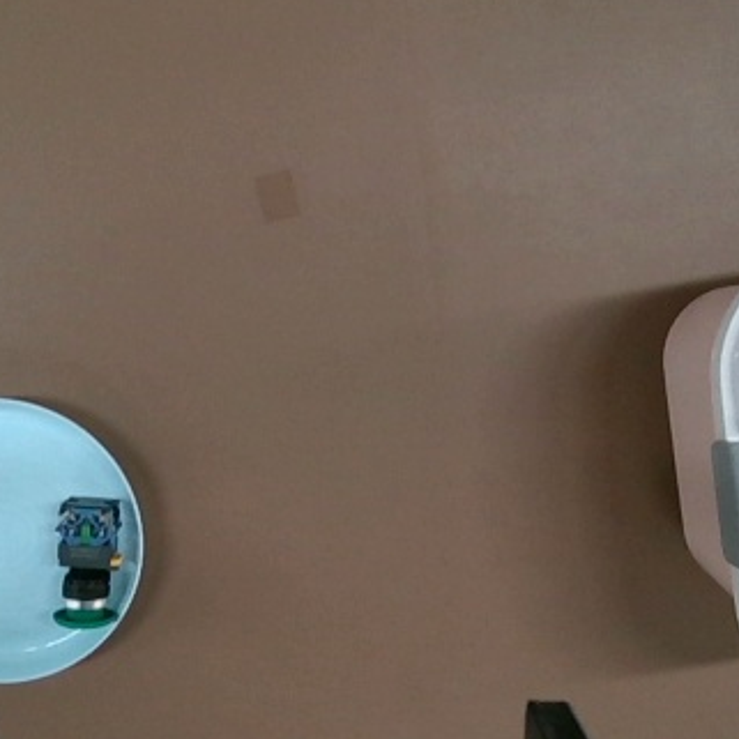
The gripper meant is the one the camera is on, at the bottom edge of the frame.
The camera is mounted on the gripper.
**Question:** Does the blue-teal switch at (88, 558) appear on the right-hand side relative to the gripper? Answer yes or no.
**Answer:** No

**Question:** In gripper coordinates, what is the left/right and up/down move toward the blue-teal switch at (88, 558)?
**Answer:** Left: 13.5 centimeters and down: 7.9 centimeters

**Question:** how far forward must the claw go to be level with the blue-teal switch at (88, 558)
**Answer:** 37.9 centimeters

